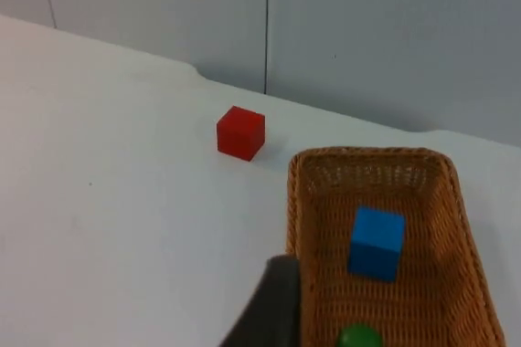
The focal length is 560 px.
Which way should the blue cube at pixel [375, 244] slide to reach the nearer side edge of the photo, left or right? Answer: right
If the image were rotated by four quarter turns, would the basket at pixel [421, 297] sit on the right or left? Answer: right
